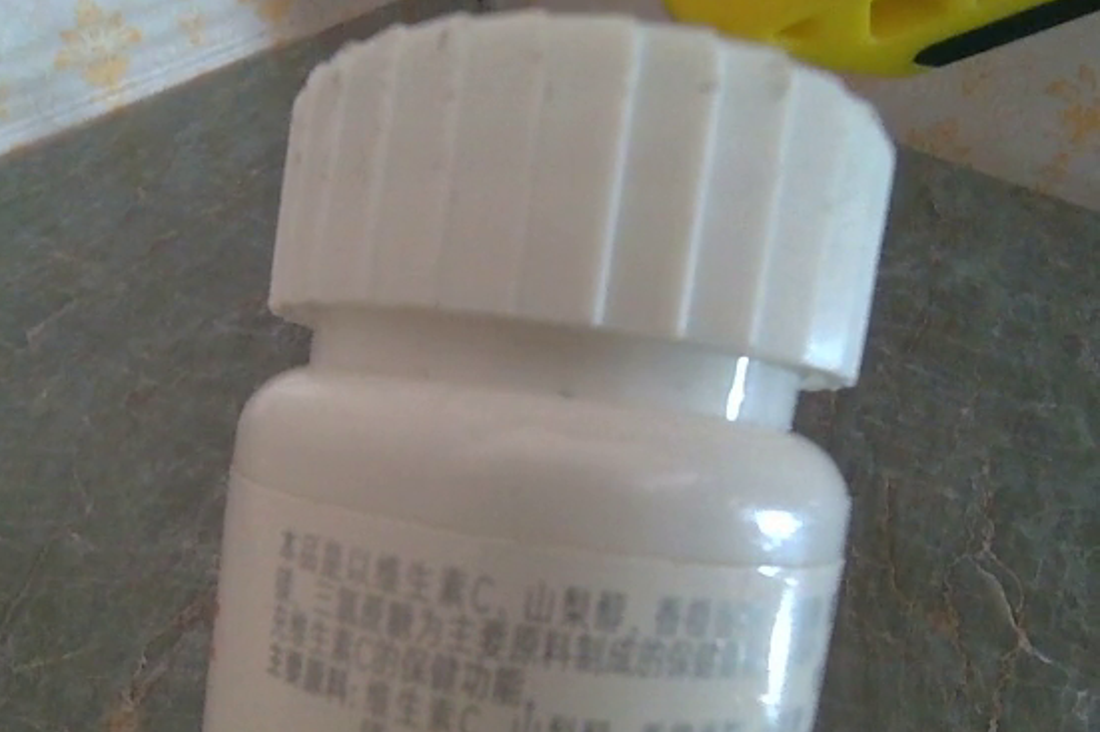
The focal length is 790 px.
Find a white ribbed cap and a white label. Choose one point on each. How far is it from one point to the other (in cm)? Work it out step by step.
White ribbed cap: pixel (581, 178), depth ≈ 4.9 cm
White label: pixel (522, 697), depth ≈ 4.9 cm
Gap in the image plane ≈ 3.3 cm
Depth gap = 4.9 − 4.9 = 0.0 cm
Total distance = √(gap in the image plane² + depth gap²) = √(3.3² + 0.0²) = 3.3 cm
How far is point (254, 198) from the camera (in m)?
0.444
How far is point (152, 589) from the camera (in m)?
0.280
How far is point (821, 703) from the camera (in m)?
0.260
